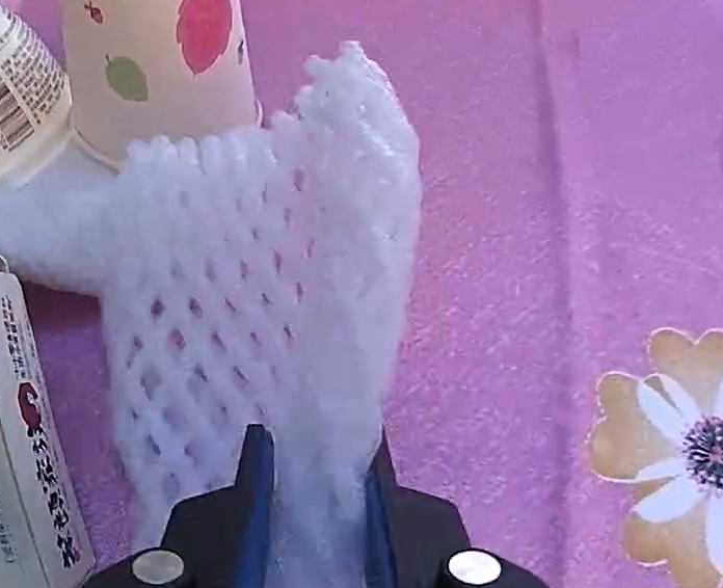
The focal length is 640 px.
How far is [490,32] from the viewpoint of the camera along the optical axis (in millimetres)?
241

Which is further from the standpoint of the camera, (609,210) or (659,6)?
(659,6)

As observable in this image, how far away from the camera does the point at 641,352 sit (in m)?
0.162

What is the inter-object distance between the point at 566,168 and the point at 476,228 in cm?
4.2

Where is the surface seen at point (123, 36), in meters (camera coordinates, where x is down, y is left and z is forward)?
(-0.075, 0.068, 0.166)

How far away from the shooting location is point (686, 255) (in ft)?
0.591

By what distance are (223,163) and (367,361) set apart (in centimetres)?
6.1

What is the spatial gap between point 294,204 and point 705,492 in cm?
12.3

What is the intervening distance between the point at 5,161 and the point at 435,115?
6.08 inches

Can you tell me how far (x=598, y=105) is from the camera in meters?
0.219

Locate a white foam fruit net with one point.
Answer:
(261,275)

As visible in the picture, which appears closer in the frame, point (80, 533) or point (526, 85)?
point (80, 533)

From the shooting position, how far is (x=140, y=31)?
165 mm

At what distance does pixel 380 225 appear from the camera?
0.125 m

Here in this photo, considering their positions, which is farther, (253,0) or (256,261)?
(253,0)

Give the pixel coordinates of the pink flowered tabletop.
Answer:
(578, 151)

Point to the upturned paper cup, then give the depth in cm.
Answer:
(157, 16), 16.3 cm

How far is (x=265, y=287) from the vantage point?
0.132 metres

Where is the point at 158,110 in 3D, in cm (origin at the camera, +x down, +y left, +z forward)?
(-5.6, 6.1, 18.1)

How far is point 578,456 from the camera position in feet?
0.481
